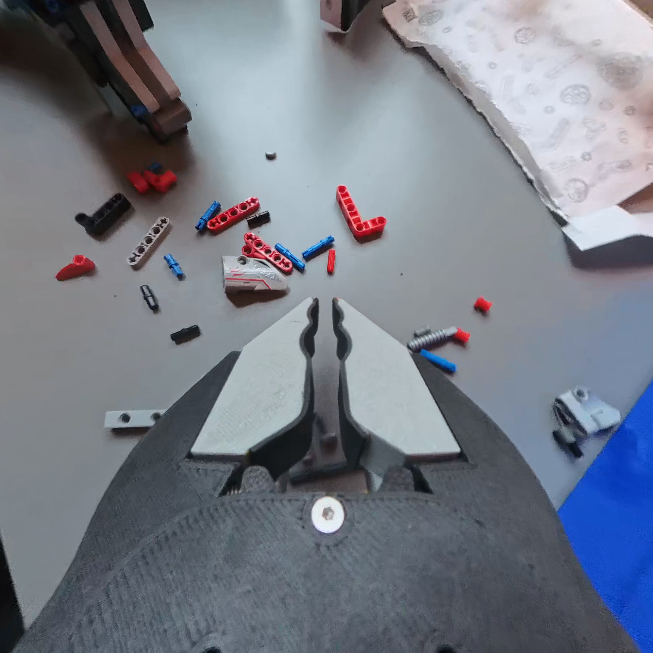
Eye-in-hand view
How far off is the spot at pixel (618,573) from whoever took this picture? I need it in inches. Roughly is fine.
4 in
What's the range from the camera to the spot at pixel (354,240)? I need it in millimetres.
191 mm
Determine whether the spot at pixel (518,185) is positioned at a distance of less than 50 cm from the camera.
Yes
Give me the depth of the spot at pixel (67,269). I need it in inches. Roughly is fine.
7 in
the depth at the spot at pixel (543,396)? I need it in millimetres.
170 mm
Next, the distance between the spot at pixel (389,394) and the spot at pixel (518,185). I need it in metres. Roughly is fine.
0.23 m
